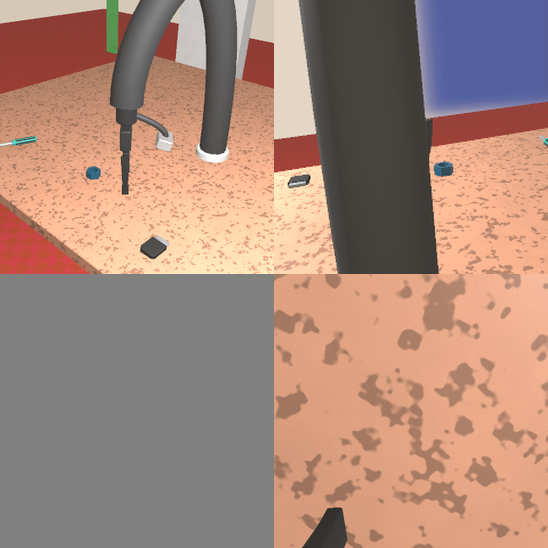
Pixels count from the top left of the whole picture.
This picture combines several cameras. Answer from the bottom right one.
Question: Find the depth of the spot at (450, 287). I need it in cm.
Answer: 10.7 cm.

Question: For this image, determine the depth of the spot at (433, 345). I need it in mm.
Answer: 114 mm.

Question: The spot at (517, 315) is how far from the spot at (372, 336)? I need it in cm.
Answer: 5.3 cm.

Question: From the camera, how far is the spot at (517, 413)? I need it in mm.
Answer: 119 mm.

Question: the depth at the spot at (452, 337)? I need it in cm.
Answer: 11.2 cm.

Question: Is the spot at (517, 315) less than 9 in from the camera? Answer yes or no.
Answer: Yes.

